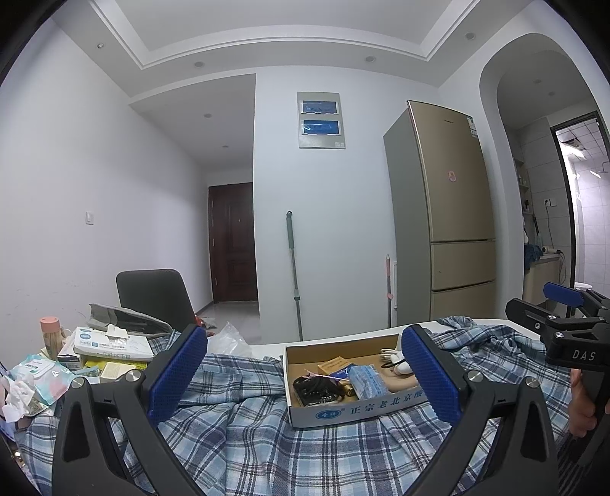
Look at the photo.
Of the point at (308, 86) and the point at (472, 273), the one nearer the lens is the point at (472, 273).
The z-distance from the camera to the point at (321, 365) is thirty-eight centimetres.
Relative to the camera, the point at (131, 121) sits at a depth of one hundred fifty-two centimetres.
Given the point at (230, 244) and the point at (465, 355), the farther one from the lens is the point at (230, 244).
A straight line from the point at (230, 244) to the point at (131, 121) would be two hundred eighty-two centimetres long.
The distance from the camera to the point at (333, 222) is one hundred fifty-four centimetres.
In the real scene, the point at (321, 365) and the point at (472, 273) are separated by one hundred sixteen centimetres, point to point.
